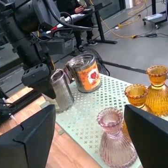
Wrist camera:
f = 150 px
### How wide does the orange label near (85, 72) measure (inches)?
2.3 in

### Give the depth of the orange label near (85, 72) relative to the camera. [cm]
40.4 cm

